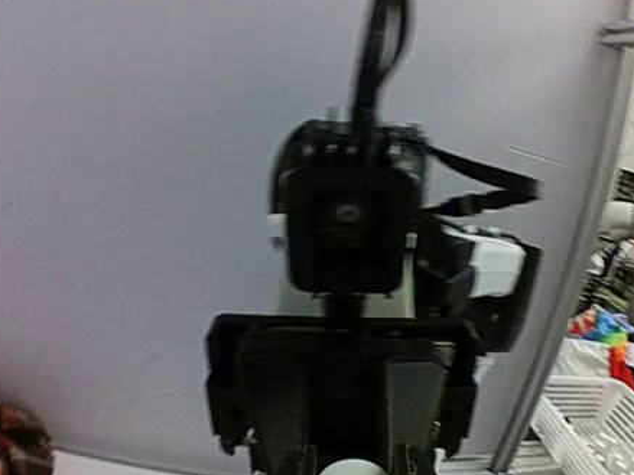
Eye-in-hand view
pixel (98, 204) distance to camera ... 58.6 cm
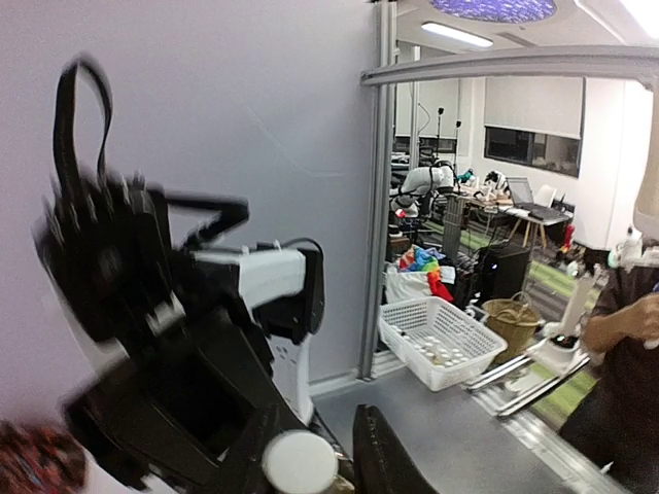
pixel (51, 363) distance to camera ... 54.8 cm
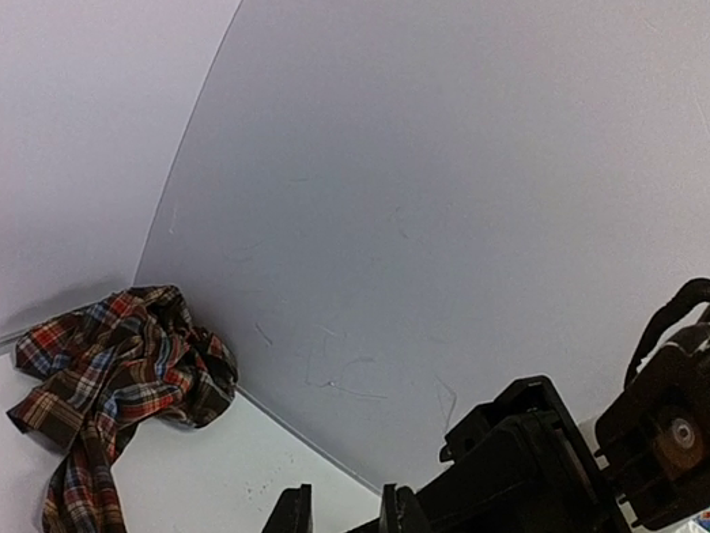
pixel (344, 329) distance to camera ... 71.0 cm
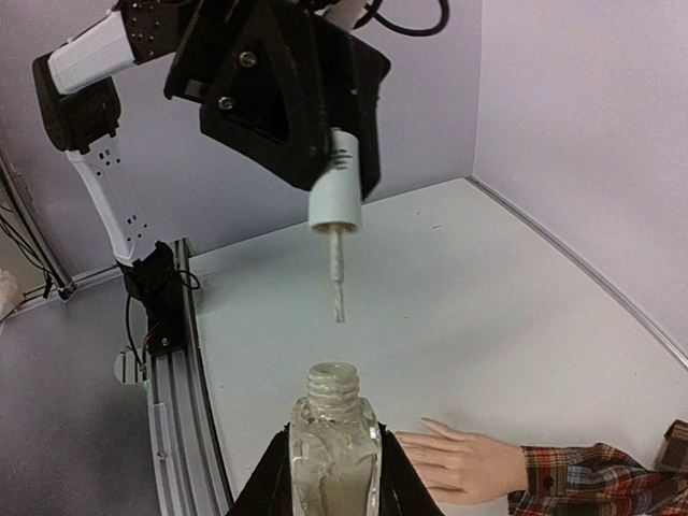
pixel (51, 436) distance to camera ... 42.7 cm
